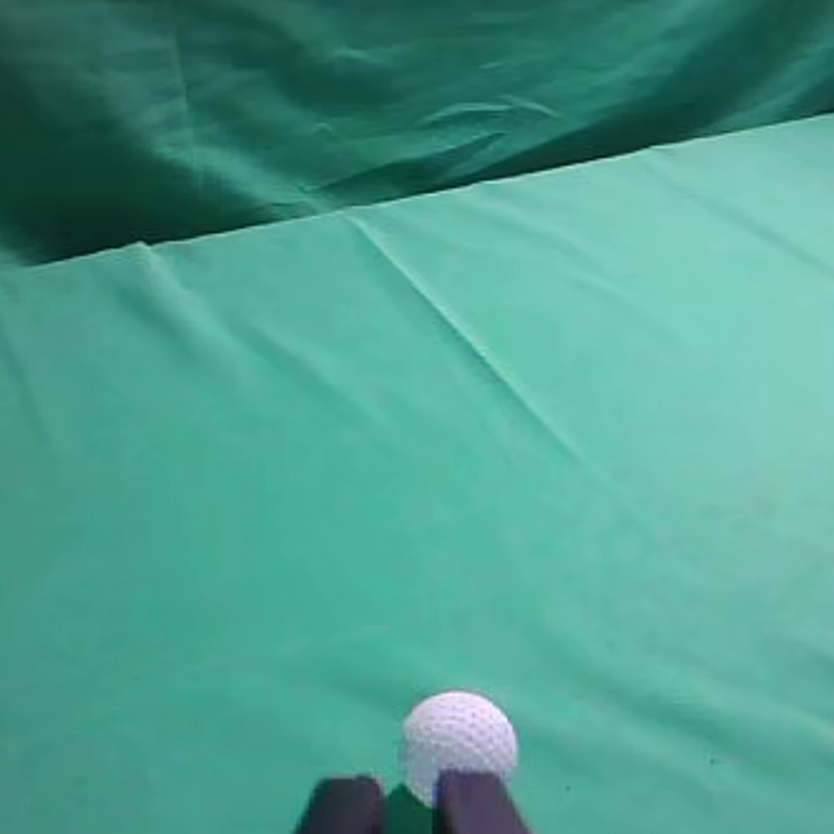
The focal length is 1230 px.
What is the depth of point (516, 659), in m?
0.47
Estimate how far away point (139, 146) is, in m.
0.73
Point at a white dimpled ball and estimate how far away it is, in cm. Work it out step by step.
Position in the image: (455, 729)
Opposite edges: (403, 760), (510, 724)
Size in the image = √((510 − 403)² + (760 − 724)²) = 113 px
Real size ≈ 3.6 cm
Distance from the camera = focal length × real size / size in the image = 1230 × 3.6 / 113 = 39.2 cm
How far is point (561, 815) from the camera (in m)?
0.41
